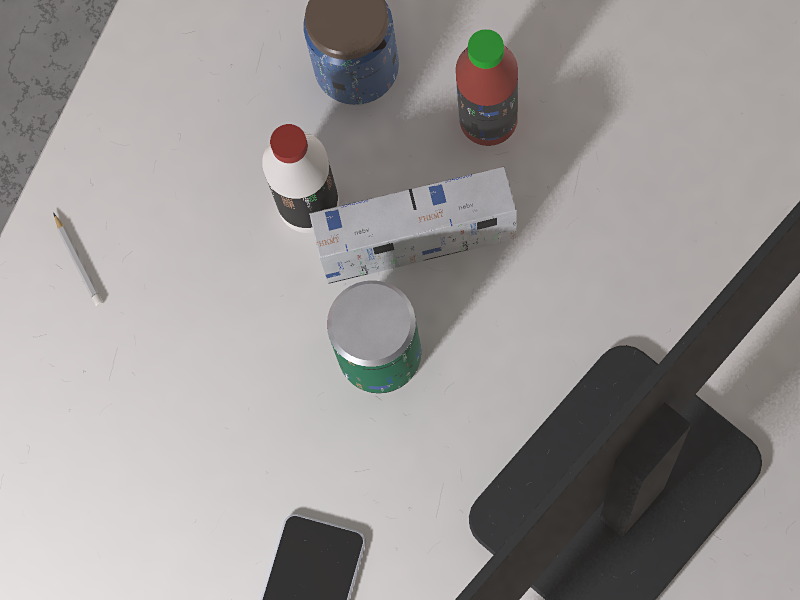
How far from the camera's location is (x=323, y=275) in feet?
5.628

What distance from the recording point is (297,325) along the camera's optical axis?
1.704 metres

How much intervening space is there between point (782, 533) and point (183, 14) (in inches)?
28.47

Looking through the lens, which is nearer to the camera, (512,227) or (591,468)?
(591,468)

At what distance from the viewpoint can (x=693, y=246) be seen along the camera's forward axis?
1.703 metres

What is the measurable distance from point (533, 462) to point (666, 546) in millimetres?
133

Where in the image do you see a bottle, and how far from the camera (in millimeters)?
[298,176], 1603 millimeters

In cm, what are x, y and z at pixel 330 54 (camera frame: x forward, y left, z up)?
(165.3, 6.0, 21.2)

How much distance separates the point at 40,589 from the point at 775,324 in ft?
2.232

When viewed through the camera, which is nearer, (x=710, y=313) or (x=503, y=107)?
(x=710, y=313)

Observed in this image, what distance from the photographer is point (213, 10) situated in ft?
5.876

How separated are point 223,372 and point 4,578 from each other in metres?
0.260

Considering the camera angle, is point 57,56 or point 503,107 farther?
point 57,56

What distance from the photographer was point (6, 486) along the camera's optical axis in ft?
5.513

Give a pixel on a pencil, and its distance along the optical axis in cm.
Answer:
(78, 262), 172.4 cm

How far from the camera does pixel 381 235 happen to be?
64.43 inches

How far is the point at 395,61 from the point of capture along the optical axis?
1728mm

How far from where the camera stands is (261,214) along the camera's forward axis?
5.690 feet

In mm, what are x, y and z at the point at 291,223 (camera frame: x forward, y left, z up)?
(1710, 97, 68)
